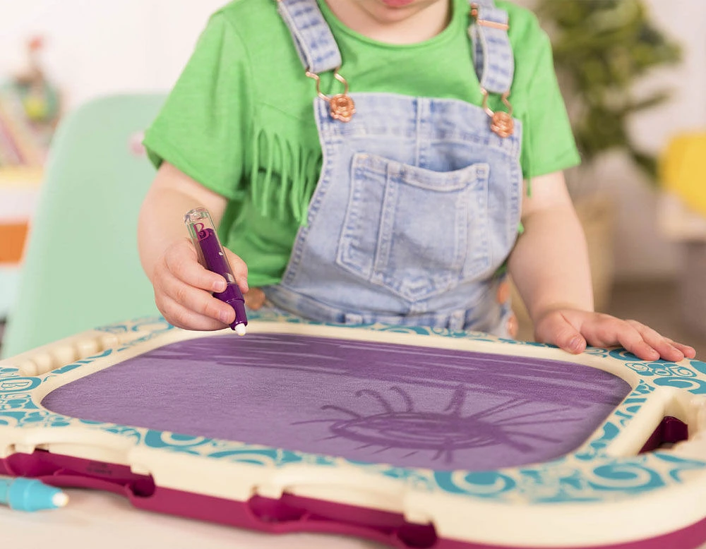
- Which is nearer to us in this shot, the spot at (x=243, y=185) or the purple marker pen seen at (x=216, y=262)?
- the purple marker pen seen at (x=216, y=262)
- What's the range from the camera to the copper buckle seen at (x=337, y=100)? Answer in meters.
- 1.124 meters
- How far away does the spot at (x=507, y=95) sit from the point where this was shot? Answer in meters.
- 1.177 meters
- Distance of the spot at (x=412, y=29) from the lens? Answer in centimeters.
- 118.0 centimeters
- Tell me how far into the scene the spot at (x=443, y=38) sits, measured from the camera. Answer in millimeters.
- 1170 millimeters
